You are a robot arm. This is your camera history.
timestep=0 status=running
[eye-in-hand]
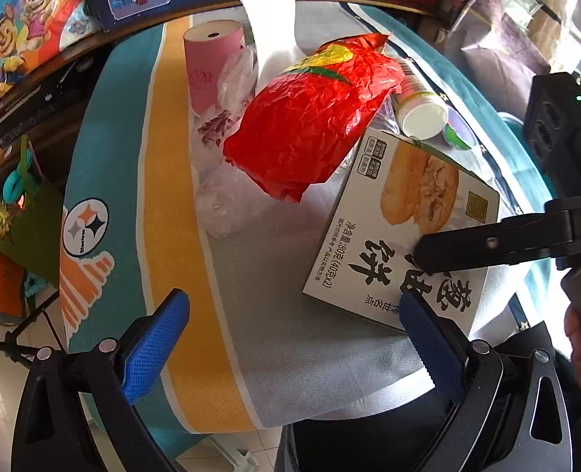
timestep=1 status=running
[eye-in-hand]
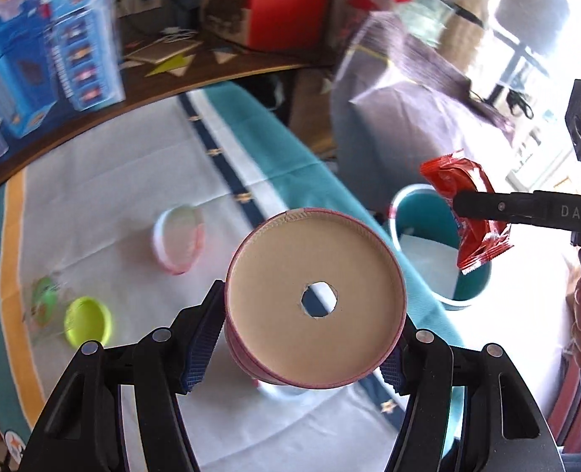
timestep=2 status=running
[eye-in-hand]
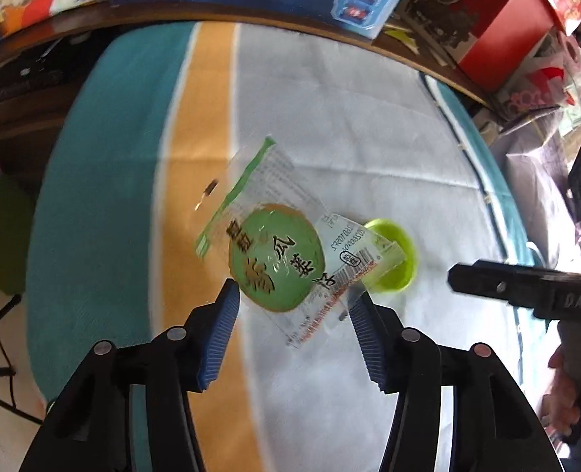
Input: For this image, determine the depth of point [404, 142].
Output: 25.4 cm
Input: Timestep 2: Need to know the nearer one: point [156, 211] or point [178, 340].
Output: point [178, 340]
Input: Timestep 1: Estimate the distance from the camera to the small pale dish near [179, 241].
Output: 24.5 cm
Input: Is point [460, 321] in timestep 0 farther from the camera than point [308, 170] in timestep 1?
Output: no
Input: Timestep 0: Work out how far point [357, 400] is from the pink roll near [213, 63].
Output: 28.0 cm
